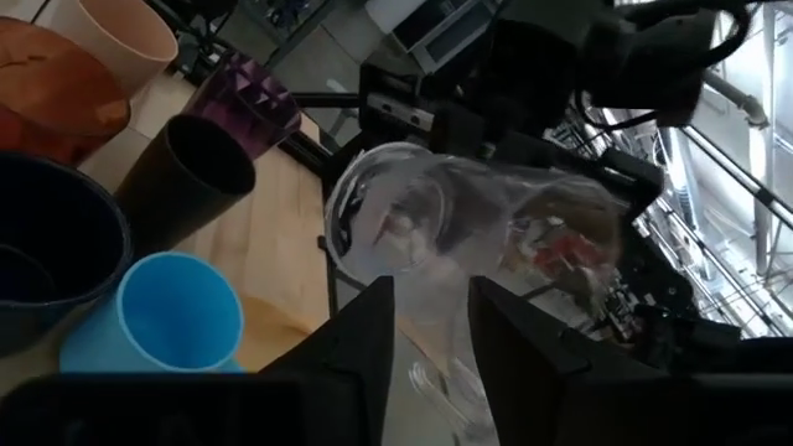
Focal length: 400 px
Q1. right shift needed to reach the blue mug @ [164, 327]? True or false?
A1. False.

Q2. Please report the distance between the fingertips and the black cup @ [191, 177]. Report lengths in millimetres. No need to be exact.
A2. 234

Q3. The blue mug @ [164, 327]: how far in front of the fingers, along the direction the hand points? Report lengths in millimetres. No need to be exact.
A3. 168

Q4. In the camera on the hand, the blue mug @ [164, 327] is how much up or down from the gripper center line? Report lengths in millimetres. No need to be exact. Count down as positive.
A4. 125

